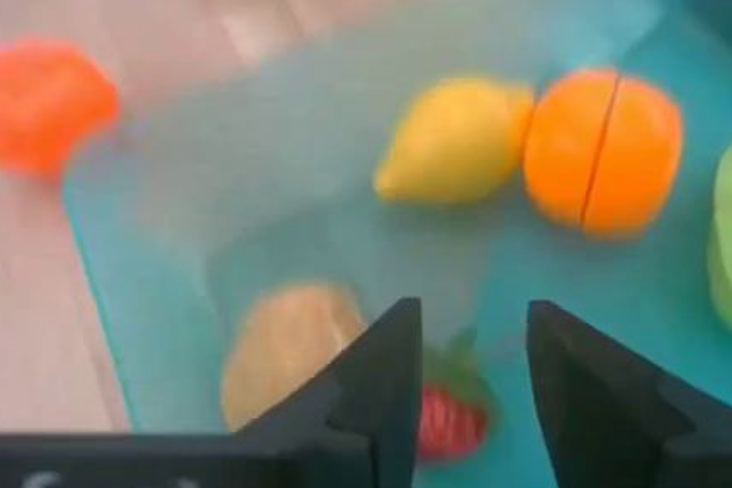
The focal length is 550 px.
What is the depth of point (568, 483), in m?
0.086
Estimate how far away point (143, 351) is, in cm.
19.6
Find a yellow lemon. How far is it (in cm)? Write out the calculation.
Position in the image: (450, 162)
Edge pixels: (442, 203), (465, 77)
Size in pixels = √((465 - 442)² + (203 - 77)²) = 128 px
Actual size ≈ 4.4 cm
Distance = focal length · actual size / size in pixels = 550 · 4.4 / 128 = 18.9 cm
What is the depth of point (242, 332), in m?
0.161
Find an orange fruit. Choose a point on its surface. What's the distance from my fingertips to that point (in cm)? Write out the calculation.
Where the fingertips would meet: pixel (474, 336), depth ≈ 10.9 cm
Orange fruit: pixel (605, 131), depth ≈ 17.4 cm
Forward = object depth - fingertip depth = 17.4 - 10.9 = 6.5 cm
Right of the fingertips ≈ 4.8 cm
Down from the fingertips ≈ -5.4 cm
Straight-line distance = √(forward² + right² + down²) = √(6.5² + 4.8² + (-5.4)²) = 9.7 cm
